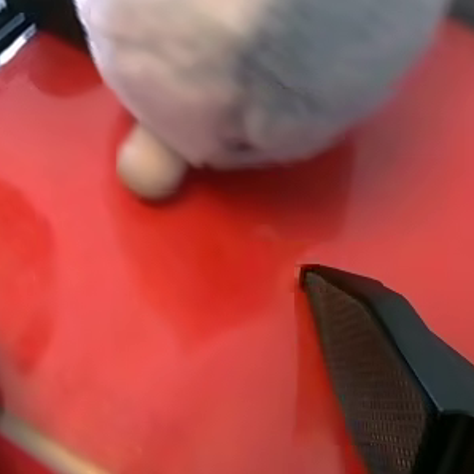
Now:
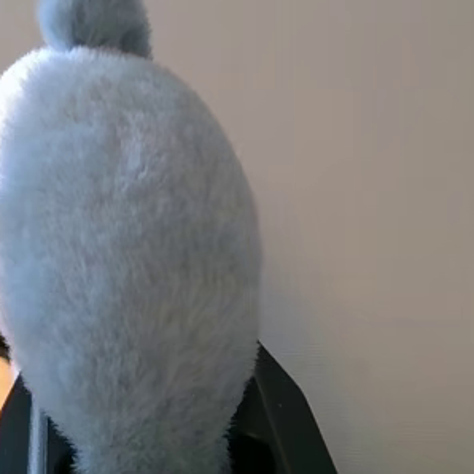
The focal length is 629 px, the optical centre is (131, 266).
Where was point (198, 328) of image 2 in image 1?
moved
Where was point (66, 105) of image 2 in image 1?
out of view
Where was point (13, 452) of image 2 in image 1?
on the gripper
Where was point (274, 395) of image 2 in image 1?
on the gripper
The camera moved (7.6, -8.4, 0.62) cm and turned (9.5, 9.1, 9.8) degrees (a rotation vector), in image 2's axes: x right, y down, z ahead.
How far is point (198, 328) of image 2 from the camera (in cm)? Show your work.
In image 1: it moved, so can't triangulate
Depth by eye ≈ 8.2 cm
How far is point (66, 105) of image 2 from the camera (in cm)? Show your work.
In image 1: out of view, so can't triangulate
Depth by eye ≈ 8.5 cm
